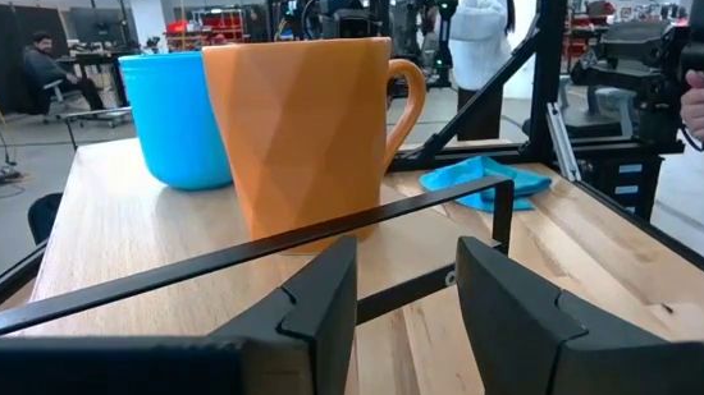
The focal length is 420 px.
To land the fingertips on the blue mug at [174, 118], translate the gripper 5.8 in to the left, 0.1 in up and 7.1 in forward.
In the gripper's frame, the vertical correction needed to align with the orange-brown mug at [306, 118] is 0.9 in up.
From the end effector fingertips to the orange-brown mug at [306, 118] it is 3.5 in.
